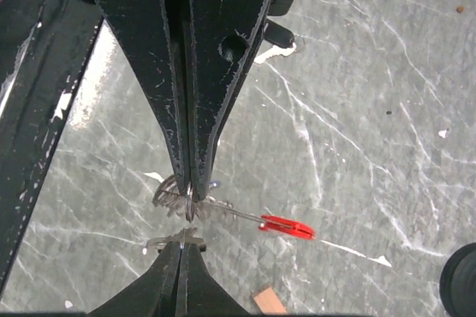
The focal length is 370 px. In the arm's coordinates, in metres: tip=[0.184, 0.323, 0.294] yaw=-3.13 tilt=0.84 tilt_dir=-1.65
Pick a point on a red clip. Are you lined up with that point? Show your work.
Red clip: at (276, 223)
Going straight down, the gripper lands at: (166, 211)
Gap right in the image ≈ 0.131 m
Gap up in the image ≈ -0.014 m
Image right, in the arm's axes = (cos(yaw), sin(yaw)) = (cos(-3.13), sin(-3.13)) = (-1.000, -0.012)
Image up, in the arm's axes = (-sin(yaw), cos(yaw)) = (0.012, -1.000)
Move = gap right × image right + gap up × image up = 0.131 × (-1.000, -0.012) + (-0.014) × (0.012, -1.000) = (-0.131, 0.012) m
Goal = tip + move = (0.184, 0.323) + (-0.131, 0.012) = (0.053, 0.335) m
Length of the move = √((-0.131)² + 0.012²) = 0.132 m
Lined up (within 0.02 m)? 0.132 ≥ 0.02, so no
